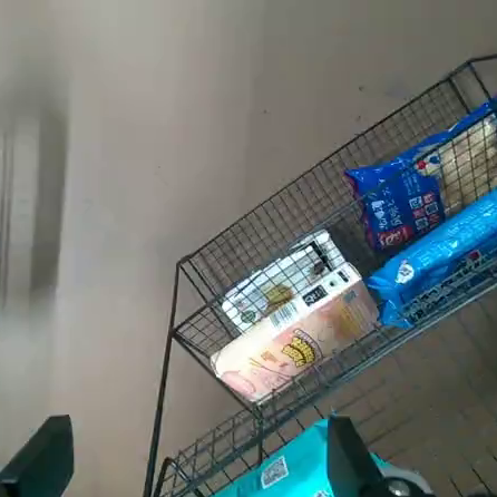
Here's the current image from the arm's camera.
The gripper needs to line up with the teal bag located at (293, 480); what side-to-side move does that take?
Measured sideways from the fingers, the position of the teal bag located at (293, 480) is 1.6 inches right.
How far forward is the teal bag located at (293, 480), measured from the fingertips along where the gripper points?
Along where the gripper points, the separation between its tips and the teal bag located at (293, 480) is 1.9 inches.
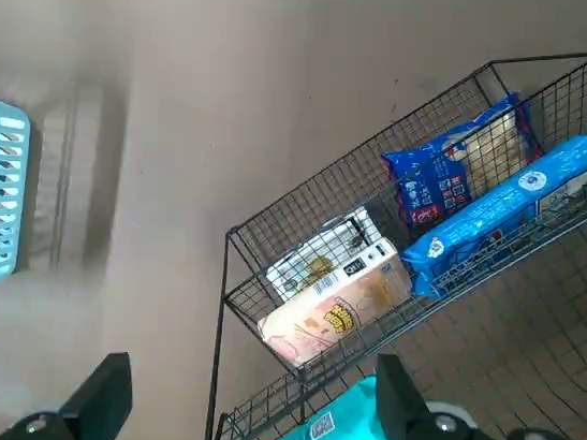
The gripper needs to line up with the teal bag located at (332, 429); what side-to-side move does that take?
Measured sideways from the fingers, the position of the teal bag located at (332, 429) is 1.5 inches right.
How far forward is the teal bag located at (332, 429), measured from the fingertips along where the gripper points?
Along where the gripper points, the separation between its tips and the teal bag located at (332, 429) is 2.6 inches.
